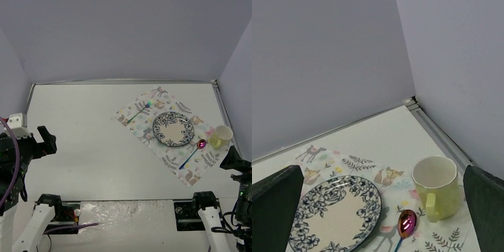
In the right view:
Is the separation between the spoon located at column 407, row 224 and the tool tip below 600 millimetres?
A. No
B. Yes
B
